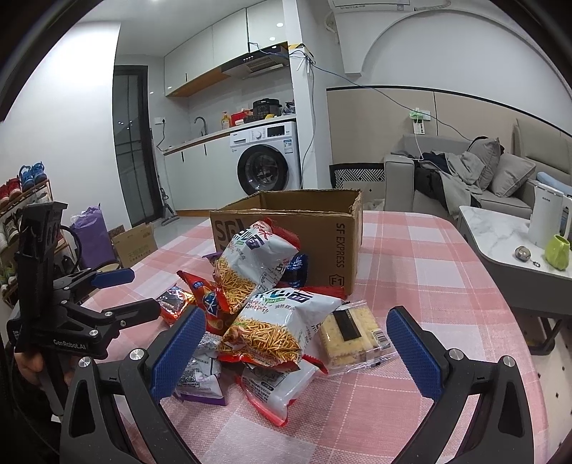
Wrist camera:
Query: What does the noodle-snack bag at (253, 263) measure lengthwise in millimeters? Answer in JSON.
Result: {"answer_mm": 100}
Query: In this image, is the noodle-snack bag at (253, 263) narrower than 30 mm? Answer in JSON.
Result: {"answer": false}
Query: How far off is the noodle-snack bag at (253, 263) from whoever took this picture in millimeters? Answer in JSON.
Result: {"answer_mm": 213}
